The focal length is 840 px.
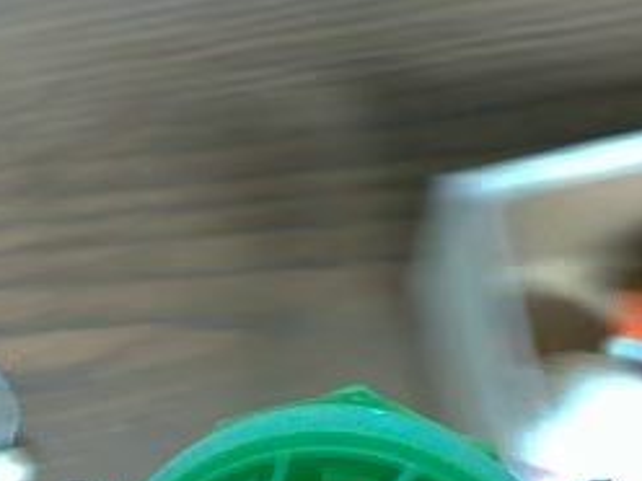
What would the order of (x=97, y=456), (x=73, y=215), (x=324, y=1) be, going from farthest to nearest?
1. (x=324, y=1)
2. (x=73, y=215)
3. (x=97, y=456)

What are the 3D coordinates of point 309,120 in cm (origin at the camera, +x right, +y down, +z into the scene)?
(-0.4, -4.3, 30.4)

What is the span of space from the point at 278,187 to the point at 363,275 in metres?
0.044

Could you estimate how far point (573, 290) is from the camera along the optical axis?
280 mm

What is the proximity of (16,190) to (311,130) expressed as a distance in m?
0.107

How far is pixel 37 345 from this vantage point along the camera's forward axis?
11.14 inches

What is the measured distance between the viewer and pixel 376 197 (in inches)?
11.60

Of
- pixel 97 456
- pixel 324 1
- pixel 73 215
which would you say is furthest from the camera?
pixel 324 1

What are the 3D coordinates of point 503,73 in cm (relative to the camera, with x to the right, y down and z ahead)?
(6.7, -6.1, 30.7)

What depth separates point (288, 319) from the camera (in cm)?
28.3

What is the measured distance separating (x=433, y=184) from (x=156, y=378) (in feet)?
0.379

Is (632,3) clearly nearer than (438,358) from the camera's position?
No

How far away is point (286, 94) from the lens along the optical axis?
30.7cm

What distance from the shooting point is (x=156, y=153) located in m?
0.301

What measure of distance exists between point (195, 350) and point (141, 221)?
0.050 m

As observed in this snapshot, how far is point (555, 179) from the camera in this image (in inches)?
7.75

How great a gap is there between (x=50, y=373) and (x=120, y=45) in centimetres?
12.4

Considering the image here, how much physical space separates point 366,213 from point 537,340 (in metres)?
0.072

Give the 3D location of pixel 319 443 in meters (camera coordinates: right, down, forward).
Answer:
(0.000, 0.018, 0.076)

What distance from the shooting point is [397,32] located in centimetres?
31.3

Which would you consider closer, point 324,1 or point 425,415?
point 425,415

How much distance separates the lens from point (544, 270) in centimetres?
28.2

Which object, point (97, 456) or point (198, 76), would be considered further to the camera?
point (198, 76)
